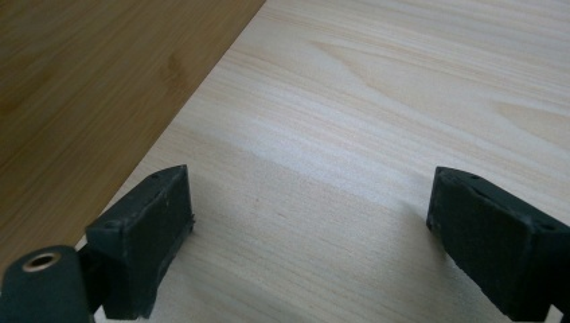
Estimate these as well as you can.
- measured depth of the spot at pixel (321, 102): 0.126 m
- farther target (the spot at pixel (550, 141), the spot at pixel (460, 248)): the spot at pixel (550, 141)
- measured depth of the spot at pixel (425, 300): 0.090 m
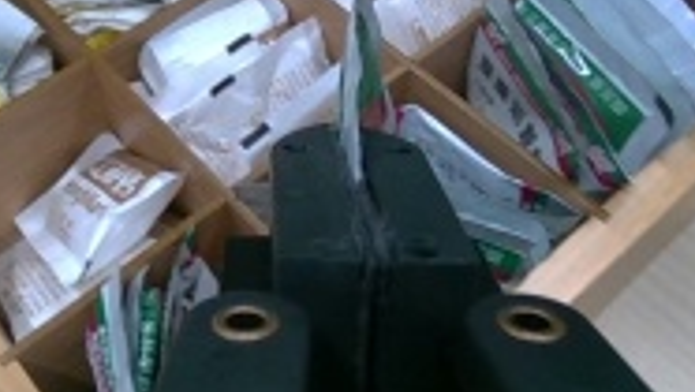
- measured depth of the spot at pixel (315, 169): 0.098 m
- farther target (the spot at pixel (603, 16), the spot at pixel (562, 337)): the spot at pixel (603, 16)
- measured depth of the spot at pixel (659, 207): 0.223 m
